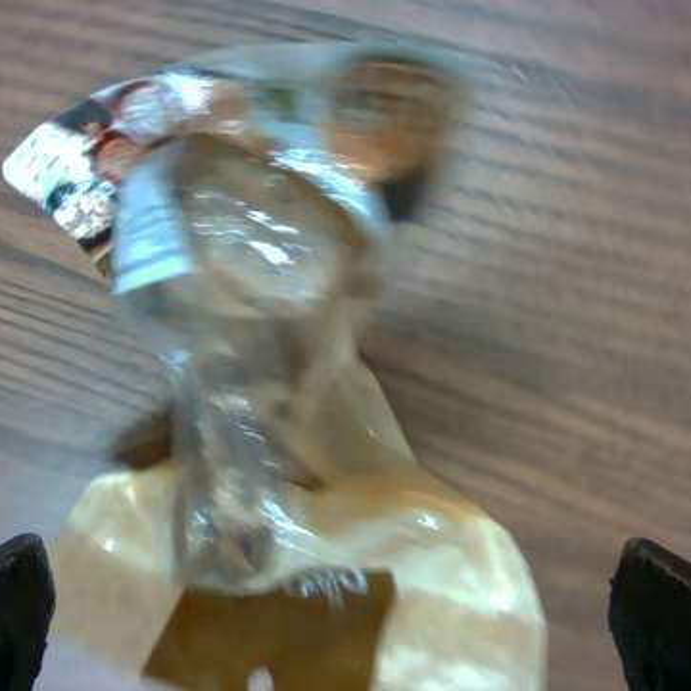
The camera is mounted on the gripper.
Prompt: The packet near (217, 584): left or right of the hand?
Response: Left.

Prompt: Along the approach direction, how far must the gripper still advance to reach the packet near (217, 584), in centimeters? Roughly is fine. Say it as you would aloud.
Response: Six centimetres.

